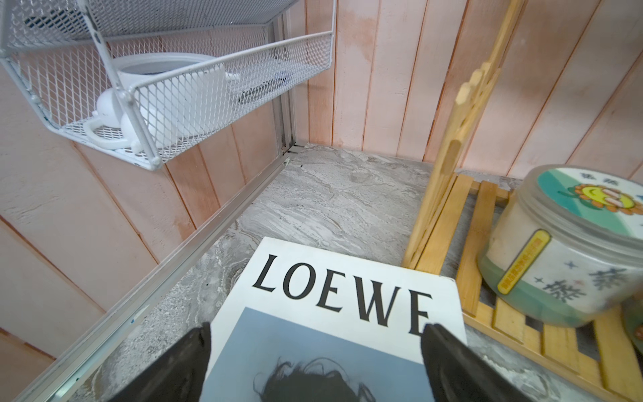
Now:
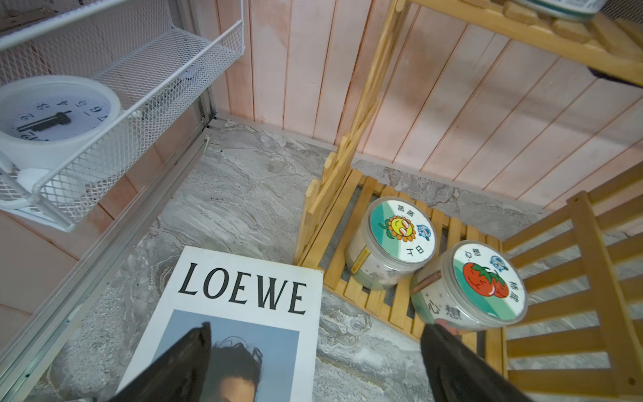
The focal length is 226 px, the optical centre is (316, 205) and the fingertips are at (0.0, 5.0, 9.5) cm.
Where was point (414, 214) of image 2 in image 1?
[619, 183]
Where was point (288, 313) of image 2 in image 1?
[409, 334]
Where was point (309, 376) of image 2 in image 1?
out of view
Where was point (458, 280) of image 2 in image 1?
out of view
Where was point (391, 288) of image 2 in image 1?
[585, 327]
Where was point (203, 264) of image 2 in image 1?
[283, 257]
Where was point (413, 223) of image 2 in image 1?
[626, 193]
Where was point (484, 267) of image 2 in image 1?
out of view
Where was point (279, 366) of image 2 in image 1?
out of view
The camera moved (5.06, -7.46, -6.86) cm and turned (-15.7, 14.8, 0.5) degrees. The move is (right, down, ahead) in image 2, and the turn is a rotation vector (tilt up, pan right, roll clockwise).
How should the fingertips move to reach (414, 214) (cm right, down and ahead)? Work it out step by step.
In image 1: (619, 183)
Lens distortion: small
Corrected for the turn = (619, 183) rotated by (15.7, -14.8, -0.5) degrees = (507, 129)
Disparity in x = 507 - 414 = 93 px
Pixels from centre = 507 - 316 = 191 px
Depth = (focal length × move right - pixels from centre × move ahead) / disparity = (226 × 5.06 - 191 × (-6.86)) / 93 = (1143.56 - (-1310.26)) / 93 = 2453.82 / 93 = 26.4 cm
Right of the camera = (x - centre x) × depth / focal length = (414 - 316) × 26.4 / 226 = 11.4 cm
Down from the camera = (y - centre y) × depth / focal length = (214 - 205) × 26.4 / 226 = 1.1 cm
From the fingertips = (right, down, depth) - fingertips = (11.4, 1.1, 26.4) - (0.0, 5.0, 9.5) = (11.4, -3.9, 16.9) cm
Would the fingertips close on that exact spot? no
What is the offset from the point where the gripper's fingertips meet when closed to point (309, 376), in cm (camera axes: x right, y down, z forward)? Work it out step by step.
In image 1: out of view, so can't triangulate
Estimated depth ≈ 21.8 cm
Right of the camera ≈ -0.6 cm
Down from the camera ≈ 15.5 cm
From the fingertips = (right, down, depth) - fingertips = (-0.6, 15.5, 21.8) - (0.0, 5.0, 9.5) = (-0.6, 10.5, 12.3) cm
Would the fingertips close on that exact spot? no
